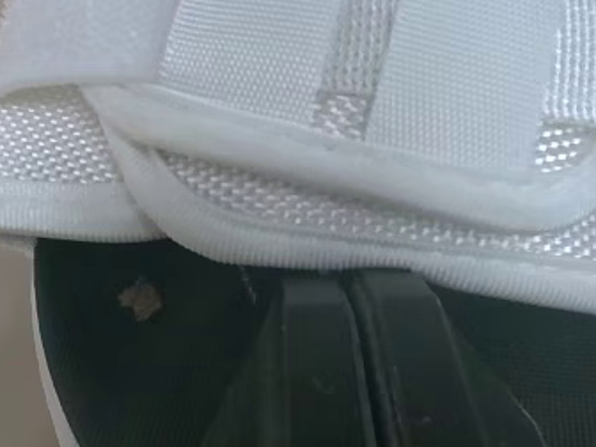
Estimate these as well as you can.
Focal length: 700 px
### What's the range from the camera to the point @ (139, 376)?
9.5 centimetres, roughly.

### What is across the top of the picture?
White woven fabric with straps

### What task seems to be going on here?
The gripper seems to be handling a white woven fabric item.

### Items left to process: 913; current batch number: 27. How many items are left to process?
There are 913 items left to process.

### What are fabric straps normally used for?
Fastening or carrying things

